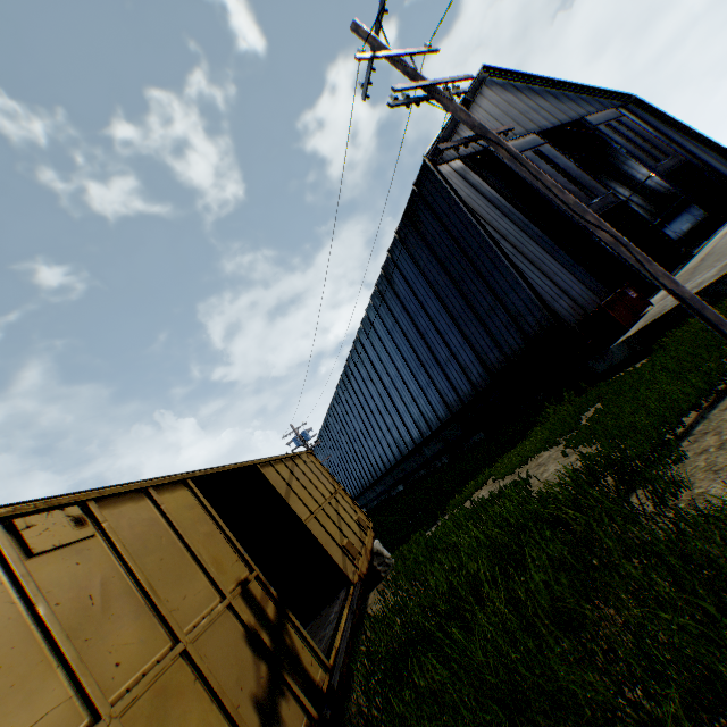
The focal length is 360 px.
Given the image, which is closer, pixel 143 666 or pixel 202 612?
pixel 143 666

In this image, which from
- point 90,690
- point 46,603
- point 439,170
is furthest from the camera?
point 439,170

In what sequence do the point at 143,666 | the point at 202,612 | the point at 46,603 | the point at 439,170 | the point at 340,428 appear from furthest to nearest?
1. the point at 340,428
2. the point at 439,170
3. the point at 202,612
4. the point at 143,666
5. the point at 46,603

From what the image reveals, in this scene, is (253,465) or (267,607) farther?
(253,465)

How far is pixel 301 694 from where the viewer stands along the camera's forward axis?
3781 mm

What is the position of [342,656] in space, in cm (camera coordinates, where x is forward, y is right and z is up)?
(477, -28, -383)

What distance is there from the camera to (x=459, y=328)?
57.9ft

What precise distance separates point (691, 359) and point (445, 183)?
39.2 ft

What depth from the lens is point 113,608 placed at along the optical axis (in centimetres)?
293

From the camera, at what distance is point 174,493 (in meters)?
4.71

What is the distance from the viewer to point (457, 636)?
12.5 feet

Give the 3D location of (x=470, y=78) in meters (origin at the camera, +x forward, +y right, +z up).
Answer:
(7.63, 2.25, 5.98)

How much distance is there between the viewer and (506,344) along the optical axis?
1534 centimetres

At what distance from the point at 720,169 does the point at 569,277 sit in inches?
825

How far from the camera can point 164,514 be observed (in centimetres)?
421

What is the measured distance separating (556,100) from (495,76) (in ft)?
14.5

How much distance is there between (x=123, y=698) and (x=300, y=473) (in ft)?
24.4

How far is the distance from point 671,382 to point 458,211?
11.4 metres

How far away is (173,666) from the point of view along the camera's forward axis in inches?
117

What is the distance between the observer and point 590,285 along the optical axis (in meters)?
15.1

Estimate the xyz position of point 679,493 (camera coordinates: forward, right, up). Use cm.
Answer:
(383, 334, -137)

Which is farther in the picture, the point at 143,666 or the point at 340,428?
the point at 340,428

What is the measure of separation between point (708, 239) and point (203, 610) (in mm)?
26745
